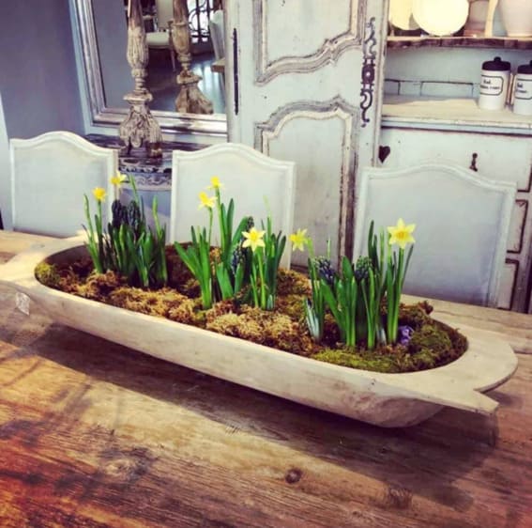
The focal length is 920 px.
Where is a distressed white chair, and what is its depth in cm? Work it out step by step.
Position in the image: (442, 227)
Edge pixels: (363, 169), (500, 271)
Size in the image = √((500 - 363)² + (271 - 169)²) = 171 px
Physical size ≈ 44.8 cm
Distance = focal length × physical size / size in the image = 920 × 44.8 / 171 = 241.0 cm
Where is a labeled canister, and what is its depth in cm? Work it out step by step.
Position in the image: (494, 84)
Edge pixels: (490, 109), (498, 57)
Size in the image = √((498 - 490)² + (109 - 57)²) = 53 px
Physical size ≈ 19.1 cm
Distance = focal length × physical size / size in the image = 920 × 19.1 / 53 = 331.5 cm
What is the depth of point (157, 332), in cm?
194.8
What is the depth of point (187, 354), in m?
1.929
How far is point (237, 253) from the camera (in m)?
2.054
